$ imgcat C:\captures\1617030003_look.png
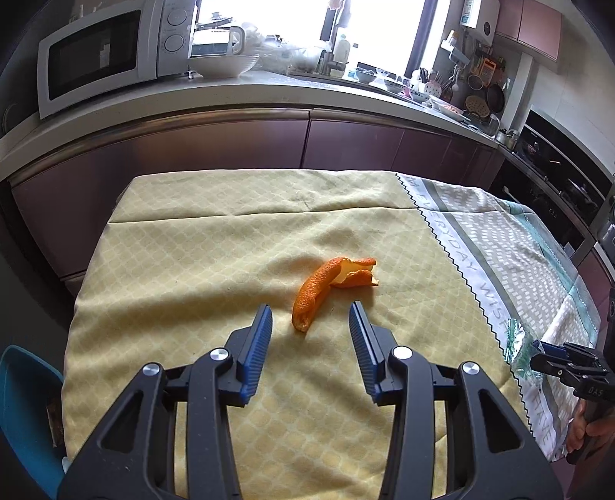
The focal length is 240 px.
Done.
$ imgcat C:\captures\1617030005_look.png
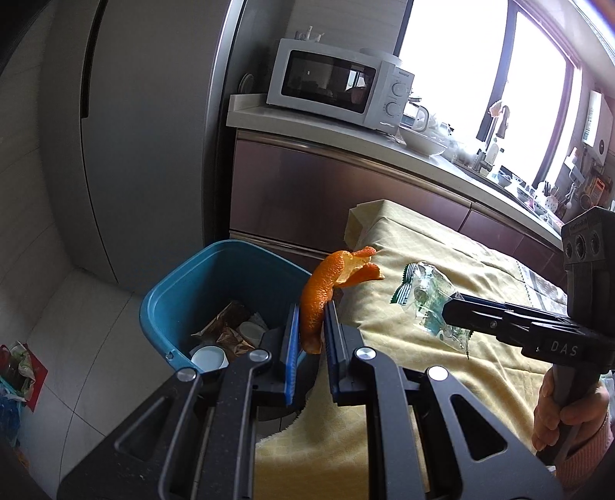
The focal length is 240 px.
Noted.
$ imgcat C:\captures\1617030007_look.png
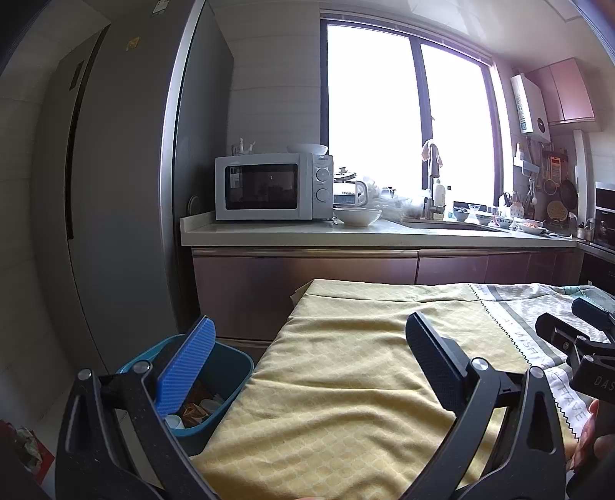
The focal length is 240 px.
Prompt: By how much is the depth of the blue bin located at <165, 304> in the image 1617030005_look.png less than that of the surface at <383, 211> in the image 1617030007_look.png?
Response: 35 inches

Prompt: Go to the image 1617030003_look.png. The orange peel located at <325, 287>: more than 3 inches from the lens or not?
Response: yes

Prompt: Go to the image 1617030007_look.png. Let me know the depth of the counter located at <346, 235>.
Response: 27 inches

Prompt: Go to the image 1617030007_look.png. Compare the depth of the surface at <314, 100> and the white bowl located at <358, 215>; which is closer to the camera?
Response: the white bowl located at <358, 215>

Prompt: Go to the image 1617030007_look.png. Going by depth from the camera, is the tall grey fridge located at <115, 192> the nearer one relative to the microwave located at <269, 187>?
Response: yes

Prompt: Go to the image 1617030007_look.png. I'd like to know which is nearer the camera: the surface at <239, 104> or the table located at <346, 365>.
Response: the table located at <346, 365>

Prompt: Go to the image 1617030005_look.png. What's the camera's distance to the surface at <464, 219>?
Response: 25 inches

